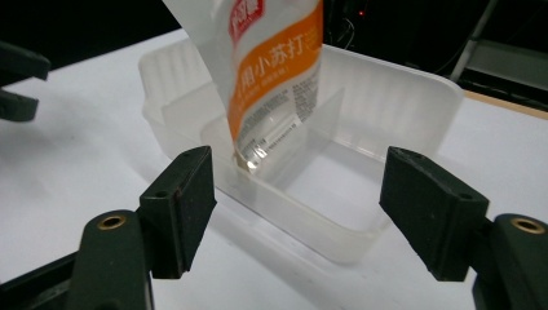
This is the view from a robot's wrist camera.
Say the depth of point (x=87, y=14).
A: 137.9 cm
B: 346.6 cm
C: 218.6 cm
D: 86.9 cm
D
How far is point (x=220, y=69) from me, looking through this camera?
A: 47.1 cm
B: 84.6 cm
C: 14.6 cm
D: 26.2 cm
C
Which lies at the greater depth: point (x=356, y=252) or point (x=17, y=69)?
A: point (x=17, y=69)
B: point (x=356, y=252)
A
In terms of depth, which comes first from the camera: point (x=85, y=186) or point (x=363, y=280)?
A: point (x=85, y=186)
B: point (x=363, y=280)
B
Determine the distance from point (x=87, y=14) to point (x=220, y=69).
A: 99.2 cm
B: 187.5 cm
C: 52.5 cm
A
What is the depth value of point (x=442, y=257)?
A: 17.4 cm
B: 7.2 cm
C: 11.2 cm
B
